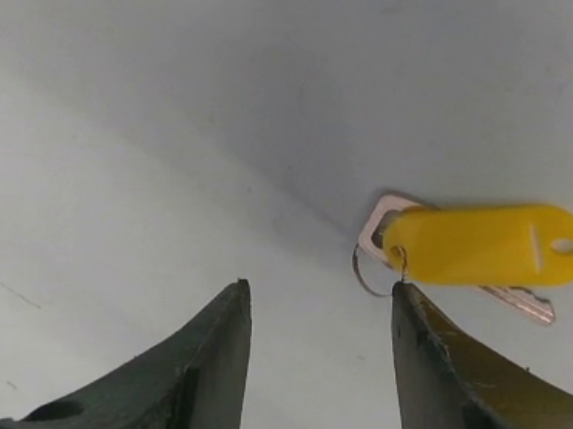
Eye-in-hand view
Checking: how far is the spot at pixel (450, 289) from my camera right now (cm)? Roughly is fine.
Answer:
15 centimeters.
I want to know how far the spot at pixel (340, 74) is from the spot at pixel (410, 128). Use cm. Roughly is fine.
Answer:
2 centimeters.
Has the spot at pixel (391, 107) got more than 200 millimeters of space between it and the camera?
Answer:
No.
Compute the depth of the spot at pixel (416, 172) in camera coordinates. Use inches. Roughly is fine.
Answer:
5 inches.
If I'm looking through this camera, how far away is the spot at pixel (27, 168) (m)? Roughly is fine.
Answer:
0.21 meters.
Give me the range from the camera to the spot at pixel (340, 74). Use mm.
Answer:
128 millimeters.
